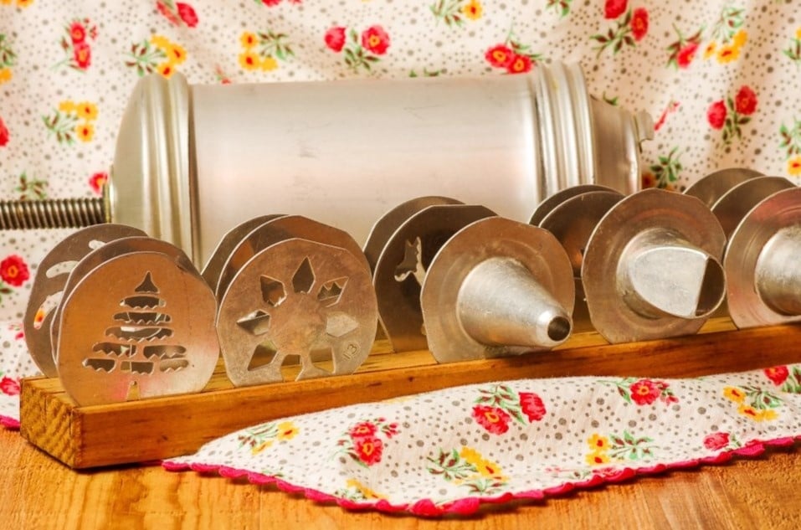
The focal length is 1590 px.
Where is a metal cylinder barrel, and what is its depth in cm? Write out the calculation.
Pixel: (361, 151)
Edge pixels: (114, 167), (649, 130)
Apparent size = √((649 - 114)² + (167 - 130)²) = 536 px
Real size ≈ 15.3 cm
Depth = focal length × real size / apparent size = 1590 × 15.3 / 536 = 45.4 cm
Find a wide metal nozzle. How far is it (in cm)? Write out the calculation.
Pixel: (510, 307)
Edge pixels: (462, 284), (569, 335)
Apparent size = √((569 - 462)² + (335 - 284)²) = 119 px
Real size ≈ 2.9 cm
Depth = focal length × real size / apparent size = 1590 × 2.9 / 119 = 38.7 cm
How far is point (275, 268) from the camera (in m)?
0.378
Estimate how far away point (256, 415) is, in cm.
37.9
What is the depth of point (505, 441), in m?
0.370
